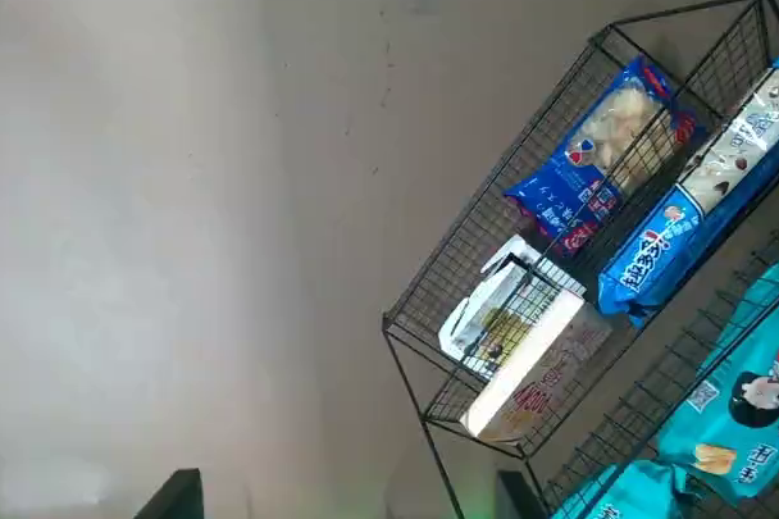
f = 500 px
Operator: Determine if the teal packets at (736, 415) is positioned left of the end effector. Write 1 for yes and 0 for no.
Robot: 0
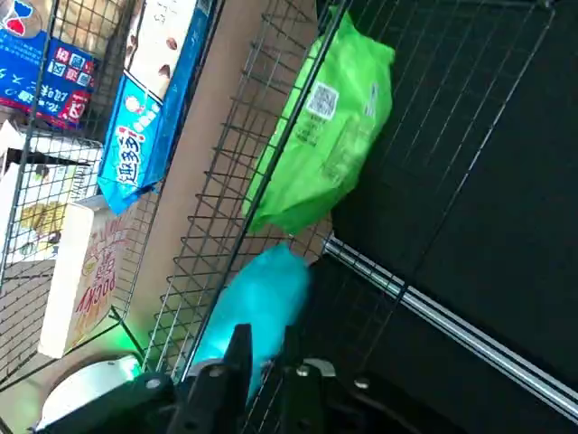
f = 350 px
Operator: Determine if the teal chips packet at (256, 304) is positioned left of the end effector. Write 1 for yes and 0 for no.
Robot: 1
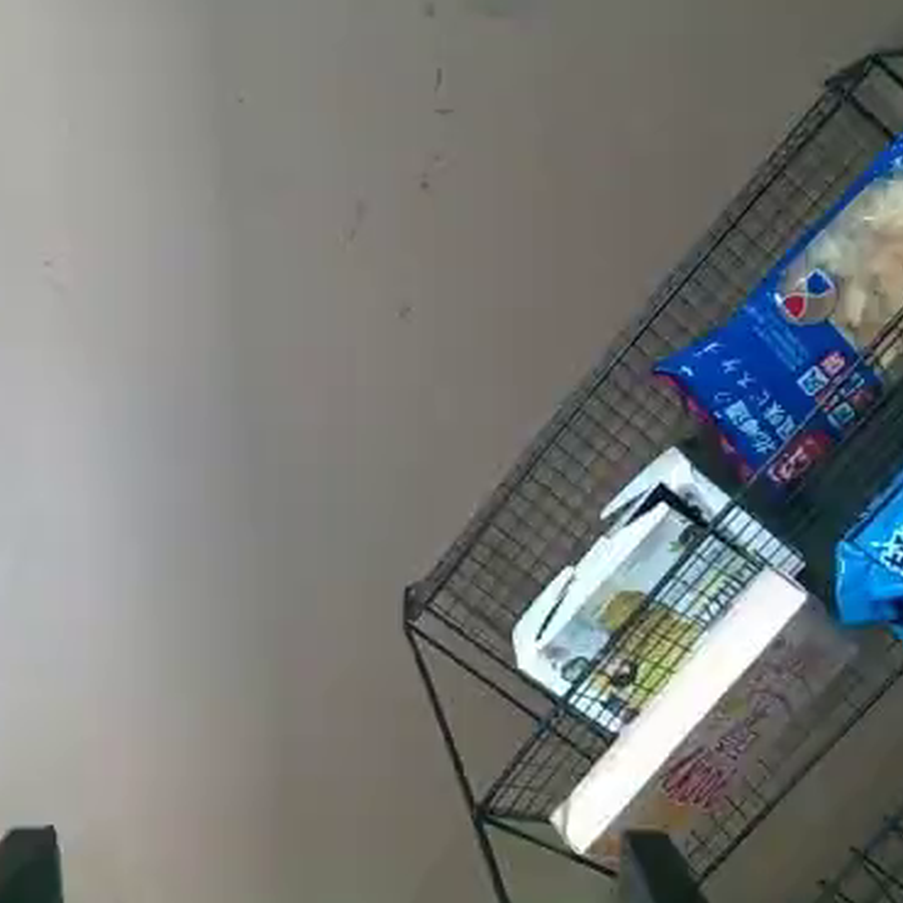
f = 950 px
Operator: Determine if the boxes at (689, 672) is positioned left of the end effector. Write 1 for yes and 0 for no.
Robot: 0
